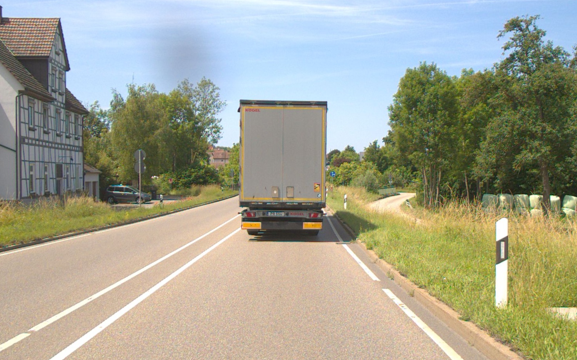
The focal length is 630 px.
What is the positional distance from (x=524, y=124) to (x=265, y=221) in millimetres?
30585

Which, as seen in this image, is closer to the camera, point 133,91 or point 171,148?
point 133,91

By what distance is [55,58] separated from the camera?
49728mm

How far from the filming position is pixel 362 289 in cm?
979

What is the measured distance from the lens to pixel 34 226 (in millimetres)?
19142

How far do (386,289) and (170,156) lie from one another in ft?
234

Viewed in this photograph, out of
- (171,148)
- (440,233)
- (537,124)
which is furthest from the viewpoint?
(171,148)

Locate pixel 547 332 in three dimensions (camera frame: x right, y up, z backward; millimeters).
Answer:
(2314, -1298, -5578)

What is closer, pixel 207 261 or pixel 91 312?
pixel 91 312

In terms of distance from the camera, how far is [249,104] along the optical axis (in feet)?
59.0

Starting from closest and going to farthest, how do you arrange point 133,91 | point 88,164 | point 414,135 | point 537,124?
point 537,124 < point 414,135 < point 88,164 < point 133,91

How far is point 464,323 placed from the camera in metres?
6.90

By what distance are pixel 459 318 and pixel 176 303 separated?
3723 mm

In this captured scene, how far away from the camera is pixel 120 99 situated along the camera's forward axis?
262 feet

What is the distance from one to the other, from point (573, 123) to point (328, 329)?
32.6 meters

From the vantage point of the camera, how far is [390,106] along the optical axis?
57299mm

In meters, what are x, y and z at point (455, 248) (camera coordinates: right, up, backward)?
(3.42, -1.34, -12.85)

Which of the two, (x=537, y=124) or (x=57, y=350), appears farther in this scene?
(x=537, y=124)

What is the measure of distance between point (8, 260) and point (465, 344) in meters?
10.3

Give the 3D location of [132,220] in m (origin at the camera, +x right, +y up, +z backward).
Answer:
(-6.65, -1.63, -27.07)

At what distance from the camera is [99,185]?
6473 cm

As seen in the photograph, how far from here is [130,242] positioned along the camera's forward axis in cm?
1750

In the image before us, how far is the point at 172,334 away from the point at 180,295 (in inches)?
93.8
